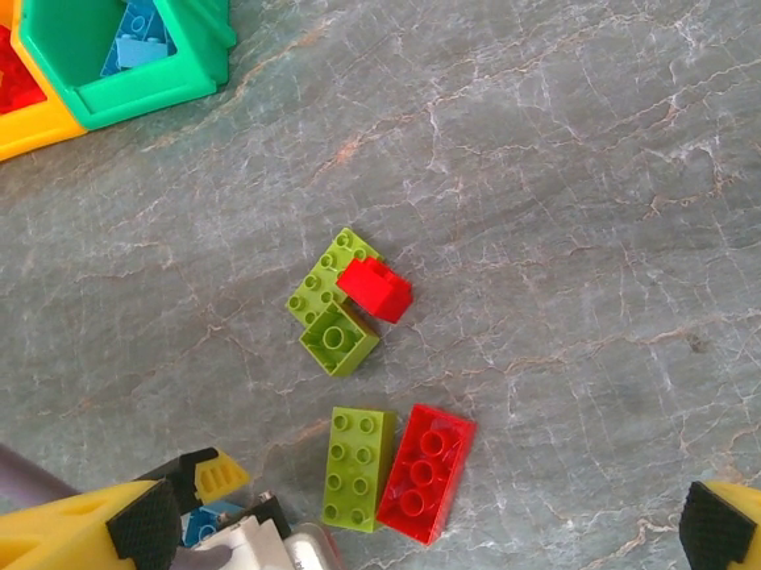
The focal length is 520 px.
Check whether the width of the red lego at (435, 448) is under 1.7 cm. no
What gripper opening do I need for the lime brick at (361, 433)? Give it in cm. approximately 3.5 cm
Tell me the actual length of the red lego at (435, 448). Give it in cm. approximately 6.4 cm
